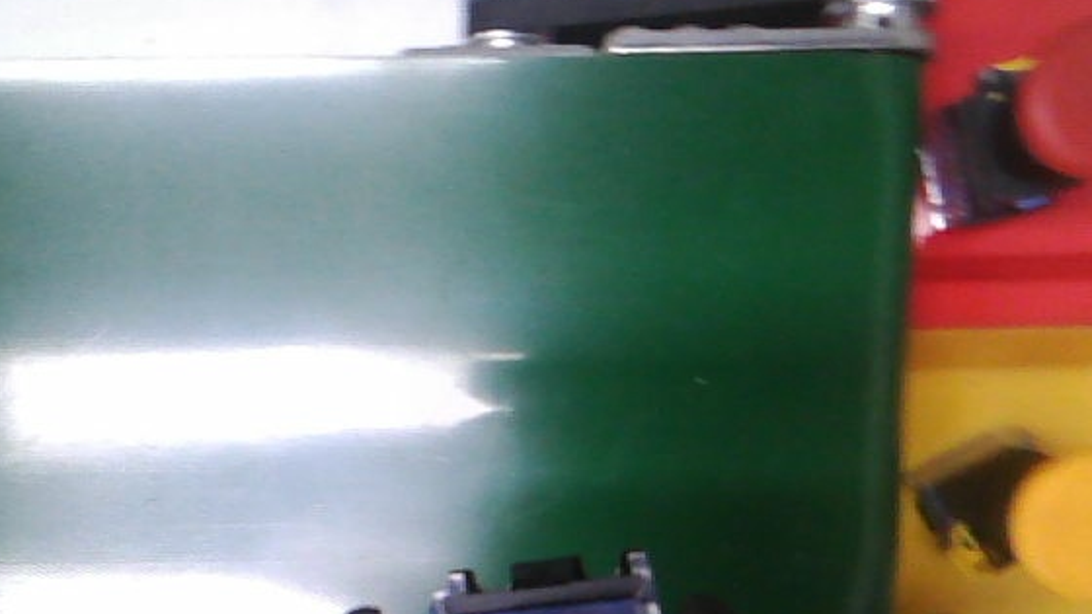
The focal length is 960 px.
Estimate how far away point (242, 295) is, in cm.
23.8
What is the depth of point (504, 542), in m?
0.240
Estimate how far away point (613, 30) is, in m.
0.255
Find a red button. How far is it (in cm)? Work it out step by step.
Position in the image: (1087, 98)
Edge pixels: (1085, 20), (1085, 178)
Span in the image = 178 − 20 = 158 px
Physical span ≈ 3.6 cm
Depth = focal length × physical span ÷ span in the image = 960 × 3.6 ÷ 158 = 21.9 cm
